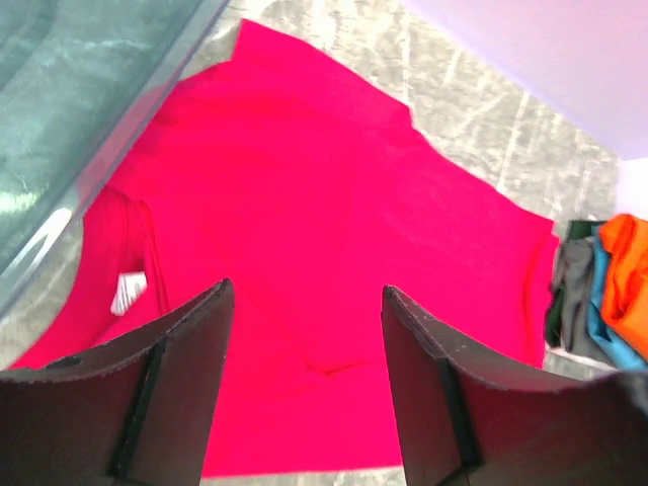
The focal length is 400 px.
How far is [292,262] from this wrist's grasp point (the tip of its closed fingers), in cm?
20.5

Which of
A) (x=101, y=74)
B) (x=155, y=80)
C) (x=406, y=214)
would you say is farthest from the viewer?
(x=406, y=214)

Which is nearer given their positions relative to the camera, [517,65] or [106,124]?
[106,124]

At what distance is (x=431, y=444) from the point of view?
0.083m

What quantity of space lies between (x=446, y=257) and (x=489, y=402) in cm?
43.1

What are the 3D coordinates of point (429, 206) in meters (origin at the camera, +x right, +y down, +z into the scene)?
(0.122, -0.045, 0.449)

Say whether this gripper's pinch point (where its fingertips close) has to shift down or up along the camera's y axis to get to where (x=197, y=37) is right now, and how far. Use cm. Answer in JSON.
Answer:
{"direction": "up", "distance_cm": 14.3}

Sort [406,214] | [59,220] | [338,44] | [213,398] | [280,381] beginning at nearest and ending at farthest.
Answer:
[213,398]
[59,220]
[280,381]
[338,44]
[406,214]

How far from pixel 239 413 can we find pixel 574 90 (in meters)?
0.593

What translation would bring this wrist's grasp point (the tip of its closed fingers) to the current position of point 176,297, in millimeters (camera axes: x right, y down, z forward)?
(-103, 21, 146)

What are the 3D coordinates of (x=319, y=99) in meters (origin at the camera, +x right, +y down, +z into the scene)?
(-0.003, -0.132, 0.358)

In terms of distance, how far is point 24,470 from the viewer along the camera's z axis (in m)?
0.052

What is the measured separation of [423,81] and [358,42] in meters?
0.095

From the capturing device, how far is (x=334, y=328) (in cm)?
38.0

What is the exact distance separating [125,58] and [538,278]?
56.6 cm

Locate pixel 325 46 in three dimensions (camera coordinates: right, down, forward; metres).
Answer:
(0.003, -0.188, 0.372)

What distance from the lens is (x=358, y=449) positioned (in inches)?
15.69

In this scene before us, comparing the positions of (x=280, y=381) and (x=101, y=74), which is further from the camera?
(x=280, y=381)

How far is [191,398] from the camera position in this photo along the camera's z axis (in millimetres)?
105

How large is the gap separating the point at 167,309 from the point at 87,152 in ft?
0.400

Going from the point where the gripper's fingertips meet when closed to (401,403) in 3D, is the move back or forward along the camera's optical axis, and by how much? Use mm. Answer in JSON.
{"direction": "back", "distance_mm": 35}

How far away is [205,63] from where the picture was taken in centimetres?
31.0

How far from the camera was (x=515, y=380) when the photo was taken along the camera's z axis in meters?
0.065

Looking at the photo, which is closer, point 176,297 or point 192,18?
point 192,18

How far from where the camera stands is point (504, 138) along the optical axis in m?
0.532

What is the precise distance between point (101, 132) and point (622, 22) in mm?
508

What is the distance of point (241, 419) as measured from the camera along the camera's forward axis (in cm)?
32.5
